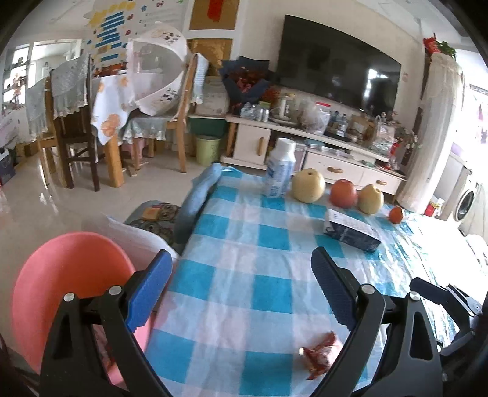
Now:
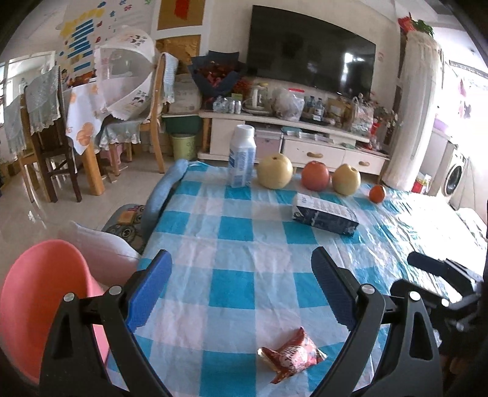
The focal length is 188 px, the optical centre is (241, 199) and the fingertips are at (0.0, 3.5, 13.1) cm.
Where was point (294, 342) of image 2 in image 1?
[328, 343]
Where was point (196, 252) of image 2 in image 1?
[238, 257]
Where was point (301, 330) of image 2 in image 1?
[332, 333]
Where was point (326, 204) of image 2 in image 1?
[354, 222]
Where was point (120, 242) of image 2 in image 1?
[157, 241]
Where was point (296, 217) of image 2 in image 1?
[327, 231]
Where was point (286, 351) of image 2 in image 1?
[323, 350]
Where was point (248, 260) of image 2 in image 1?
[286, 268]
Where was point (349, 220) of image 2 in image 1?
[374, 238]
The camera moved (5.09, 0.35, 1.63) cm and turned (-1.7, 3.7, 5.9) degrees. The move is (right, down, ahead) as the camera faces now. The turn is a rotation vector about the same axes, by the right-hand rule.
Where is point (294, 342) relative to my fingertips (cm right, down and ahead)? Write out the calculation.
Match in image 1: (328, 343)
Lens distortion: too large to triangulate
Depth by eye ~ 14.2 cm
Right of the camera ~ 5.4 cm
Down from the camera ~ 14.3 cm
Offset = (right, down, depth) - fingertips = (5.4, 14.3, 14.2) - (0.0, 3.5, 13.1) = (5.4, 10.8, 1.1) cm
Is that point where the fingertips would close? no
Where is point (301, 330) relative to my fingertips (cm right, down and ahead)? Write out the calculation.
Match in image 1: (332, 333)
Lens distortion: too large to triangulate
Depth by eye ~ 16.2 cm
Right of the camera ~ 6.7 cm
Down from the camera ~ 14.5 cm
Offset = (right, down, depth) - fingertips = (6.7, 14.5, 16.2) - (0.0, 3.5, 13.1) = (6.7, 11.0, 3.1) cm
Is that point where the fingertips would close? no
